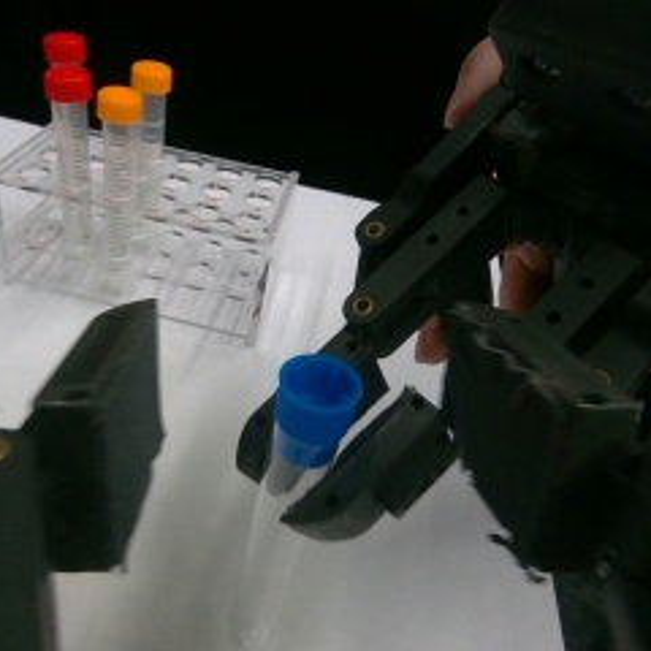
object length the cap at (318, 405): 2.3 centimetres
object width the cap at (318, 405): 1.5 centimetres
